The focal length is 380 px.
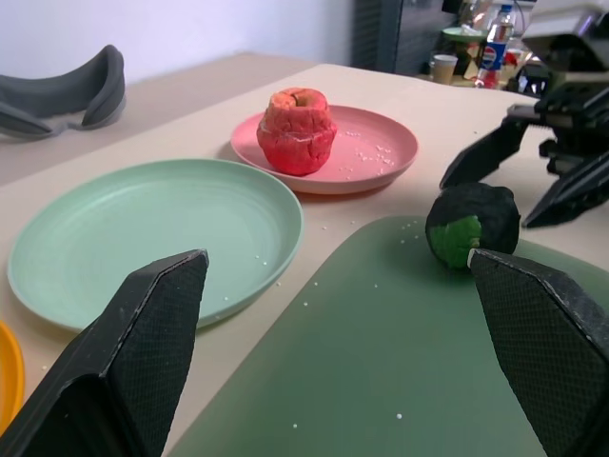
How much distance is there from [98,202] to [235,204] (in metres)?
0.109

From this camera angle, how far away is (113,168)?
370mm

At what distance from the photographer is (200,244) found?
273 mm

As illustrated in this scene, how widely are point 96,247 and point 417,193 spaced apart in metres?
0.265

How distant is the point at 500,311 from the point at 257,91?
556 millimetres

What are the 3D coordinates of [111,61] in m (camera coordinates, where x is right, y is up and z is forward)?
(-0.231, 0.201, 0.439)

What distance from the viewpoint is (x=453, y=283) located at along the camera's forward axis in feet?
0.783

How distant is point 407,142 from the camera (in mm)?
388

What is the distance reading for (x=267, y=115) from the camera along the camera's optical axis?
0.327 metres

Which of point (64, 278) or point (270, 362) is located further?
point (64, 278)

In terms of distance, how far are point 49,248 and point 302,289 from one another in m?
0.175

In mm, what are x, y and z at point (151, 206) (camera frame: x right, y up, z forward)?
(-126, 20, 305)

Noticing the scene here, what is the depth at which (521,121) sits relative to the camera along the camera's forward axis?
10.25 inches

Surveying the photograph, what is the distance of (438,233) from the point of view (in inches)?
9.20

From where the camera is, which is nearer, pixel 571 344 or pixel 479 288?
pixel 571 344

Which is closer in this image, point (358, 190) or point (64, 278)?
point (64, 278)

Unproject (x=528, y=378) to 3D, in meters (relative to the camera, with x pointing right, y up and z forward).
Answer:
(0.046, -0.030, 0.076)

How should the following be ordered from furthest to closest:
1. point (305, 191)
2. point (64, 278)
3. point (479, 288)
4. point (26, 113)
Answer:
point (26, 113) > point (305, 191) > point (64, 278) > point (479, 288)

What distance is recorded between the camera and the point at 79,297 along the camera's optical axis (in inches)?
8.86

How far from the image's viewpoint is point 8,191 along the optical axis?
32.8 centimetres

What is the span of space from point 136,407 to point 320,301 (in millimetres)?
175

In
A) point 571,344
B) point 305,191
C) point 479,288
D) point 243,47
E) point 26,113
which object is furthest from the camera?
point 243,47

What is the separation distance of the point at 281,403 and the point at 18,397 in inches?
4.67
